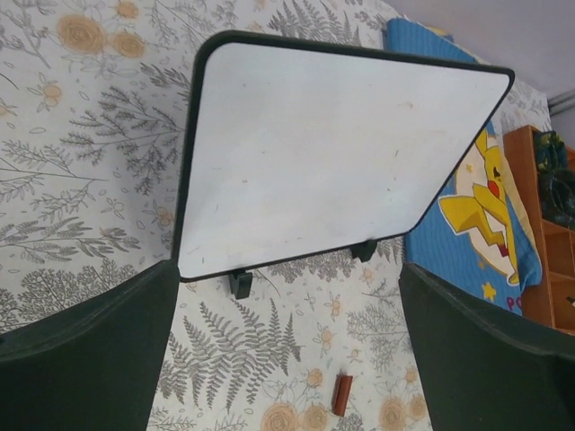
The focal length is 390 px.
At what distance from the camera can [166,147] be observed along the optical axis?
374 mm

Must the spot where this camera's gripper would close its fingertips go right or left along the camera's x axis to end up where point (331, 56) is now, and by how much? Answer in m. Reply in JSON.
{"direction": "right", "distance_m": 0.026}

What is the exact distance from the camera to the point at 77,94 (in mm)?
344

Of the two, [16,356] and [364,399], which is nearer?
[16,356]

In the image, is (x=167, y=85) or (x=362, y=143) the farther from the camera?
(x=167, y=85)

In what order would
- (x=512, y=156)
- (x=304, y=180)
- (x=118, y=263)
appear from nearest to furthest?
(x=304, y=180) < (x=118, y=263) < (x=512, y=156)

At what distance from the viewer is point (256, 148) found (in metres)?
0.263

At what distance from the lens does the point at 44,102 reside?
1.082 feet

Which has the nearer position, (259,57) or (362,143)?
(259,57)

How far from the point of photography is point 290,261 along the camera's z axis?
413 mm

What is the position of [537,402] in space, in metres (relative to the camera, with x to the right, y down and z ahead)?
(0.043, 0.032, 0.064)

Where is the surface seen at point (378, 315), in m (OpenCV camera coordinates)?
(0.109, 0.119, 0.455)

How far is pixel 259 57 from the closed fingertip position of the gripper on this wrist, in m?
0.129

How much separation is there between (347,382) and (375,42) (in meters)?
0.468

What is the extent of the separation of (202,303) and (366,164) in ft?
0.635

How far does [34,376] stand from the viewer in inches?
2.60

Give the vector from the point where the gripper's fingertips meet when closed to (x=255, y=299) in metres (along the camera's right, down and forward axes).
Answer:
(-0.033, 0.063, 0.234)

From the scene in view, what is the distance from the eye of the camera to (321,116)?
0.269 meters

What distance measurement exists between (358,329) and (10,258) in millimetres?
337

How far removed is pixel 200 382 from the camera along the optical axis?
0.340 meters

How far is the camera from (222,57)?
206mm

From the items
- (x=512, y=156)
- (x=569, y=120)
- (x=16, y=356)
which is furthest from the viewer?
(x=569, y=120)

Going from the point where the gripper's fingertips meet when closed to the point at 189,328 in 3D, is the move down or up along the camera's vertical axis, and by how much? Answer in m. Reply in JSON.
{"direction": "down", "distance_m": 0.081}

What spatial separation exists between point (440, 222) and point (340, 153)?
0.293 m

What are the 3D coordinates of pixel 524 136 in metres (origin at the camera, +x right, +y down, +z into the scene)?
(0.408, -0.135, 0.652)

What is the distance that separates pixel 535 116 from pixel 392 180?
1.961 ft

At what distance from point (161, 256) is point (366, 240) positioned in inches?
8.53
